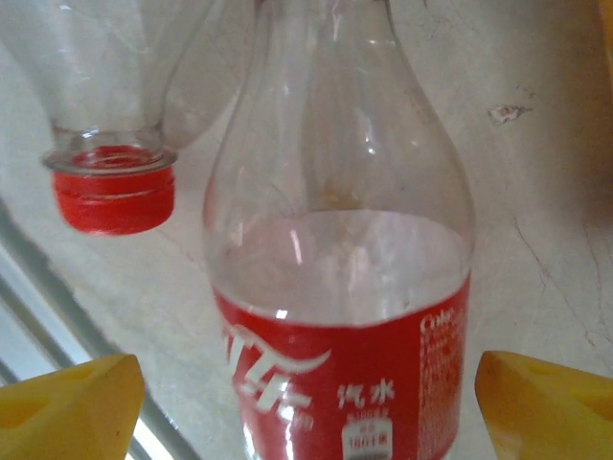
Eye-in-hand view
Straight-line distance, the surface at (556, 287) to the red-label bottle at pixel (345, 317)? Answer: approx 9.7 centimeters
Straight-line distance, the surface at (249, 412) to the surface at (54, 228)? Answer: approx 10.1 centimeters
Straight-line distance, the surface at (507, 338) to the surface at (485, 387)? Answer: approx 5.3 centimeters
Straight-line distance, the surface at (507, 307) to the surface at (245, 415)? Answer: approx 9.5 centimeters
